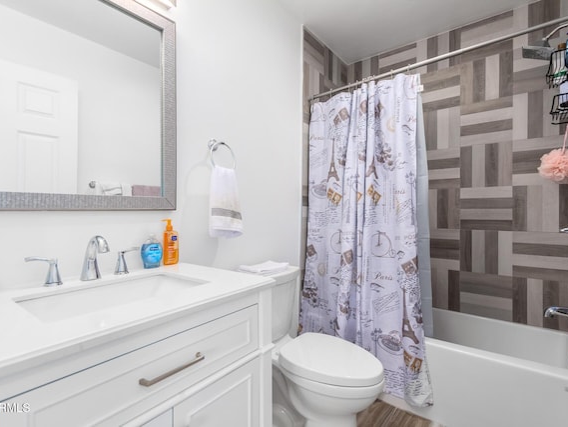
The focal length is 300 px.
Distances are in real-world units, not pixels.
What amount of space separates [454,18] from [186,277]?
2488mm

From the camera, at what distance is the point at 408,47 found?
246cm

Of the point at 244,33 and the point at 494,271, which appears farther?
the point at 494,271

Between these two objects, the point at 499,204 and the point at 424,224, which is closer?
the point at 424,224

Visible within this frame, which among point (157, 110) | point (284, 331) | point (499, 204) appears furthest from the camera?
point (499, 204)

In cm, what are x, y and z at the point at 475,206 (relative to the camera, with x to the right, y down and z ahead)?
(137, -5, 216)

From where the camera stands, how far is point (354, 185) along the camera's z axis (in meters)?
1.87

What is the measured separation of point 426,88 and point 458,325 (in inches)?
70.5

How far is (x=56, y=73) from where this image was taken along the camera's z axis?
39.1 inches

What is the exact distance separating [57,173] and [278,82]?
140 centimetres

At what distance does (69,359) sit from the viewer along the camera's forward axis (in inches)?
21.8

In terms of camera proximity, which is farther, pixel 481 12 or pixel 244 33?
pixel 481 12

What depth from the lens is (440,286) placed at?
2291 millimetres

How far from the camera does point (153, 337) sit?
688mm

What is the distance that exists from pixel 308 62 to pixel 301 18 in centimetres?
28

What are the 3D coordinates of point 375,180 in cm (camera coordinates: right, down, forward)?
(55, -20, 180)

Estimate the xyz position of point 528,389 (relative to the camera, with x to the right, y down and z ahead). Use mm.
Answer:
(1107, 796, 1371)

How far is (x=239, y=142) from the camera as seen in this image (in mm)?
1656

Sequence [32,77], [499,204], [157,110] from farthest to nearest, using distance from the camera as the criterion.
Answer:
[499,204] > [157,110] > [32,77]

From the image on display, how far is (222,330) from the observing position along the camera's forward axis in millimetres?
859

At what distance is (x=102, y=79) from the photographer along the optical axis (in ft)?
3.66

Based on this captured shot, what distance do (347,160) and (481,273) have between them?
1270 mm

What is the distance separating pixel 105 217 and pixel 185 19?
0.97m
